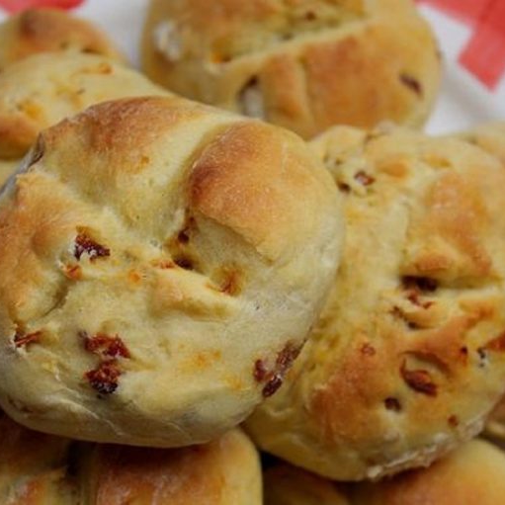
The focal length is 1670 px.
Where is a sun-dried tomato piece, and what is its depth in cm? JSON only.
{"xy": [277, 369], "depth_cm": 35.6}
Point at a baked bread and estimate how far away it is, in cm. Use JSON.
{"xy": [148, 272], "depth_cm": 34.8}
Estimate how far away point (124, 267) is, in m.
0.350
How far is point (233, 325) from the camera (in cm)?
34.6
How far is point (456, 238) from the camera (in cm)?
39.0
